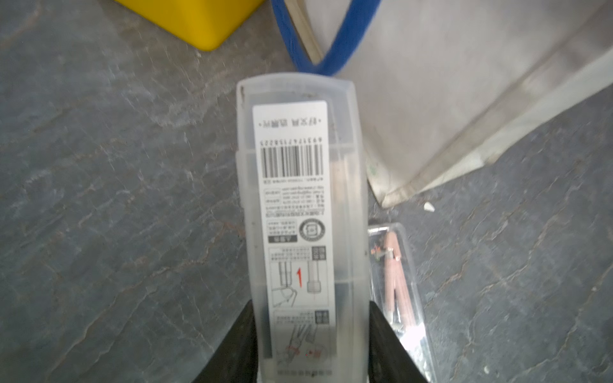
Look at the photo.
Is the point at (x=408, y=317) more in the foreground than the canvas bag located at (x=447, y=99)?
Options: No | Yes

No

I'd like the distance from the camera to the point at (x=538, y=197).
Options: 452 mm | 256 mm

256 mm

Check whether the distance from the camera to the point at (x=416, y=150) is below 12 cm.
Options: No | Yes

No

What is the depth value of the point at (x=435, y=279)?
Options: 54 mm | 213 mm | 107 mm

213 mm

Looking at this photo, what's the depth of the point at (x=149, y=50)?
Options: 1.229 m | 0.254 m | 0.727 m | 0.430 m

0.254 m

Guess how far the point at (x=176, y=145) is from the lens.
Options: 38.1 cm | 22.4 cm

22.4 cm

